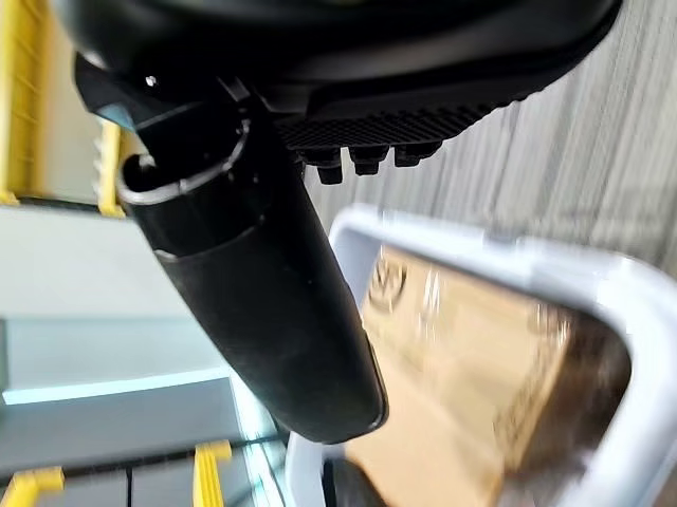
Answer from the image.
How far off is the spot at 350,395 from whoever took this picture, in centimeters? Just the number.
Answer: 8.4
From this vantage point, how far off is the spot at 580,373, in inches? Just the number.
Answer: 10.2
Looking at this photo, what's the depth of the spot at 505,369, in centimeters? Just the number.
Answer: 28.3
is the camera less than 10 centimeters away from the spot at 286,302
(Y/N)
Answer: Y
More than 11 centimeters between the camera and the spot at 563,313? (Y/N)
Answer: Y
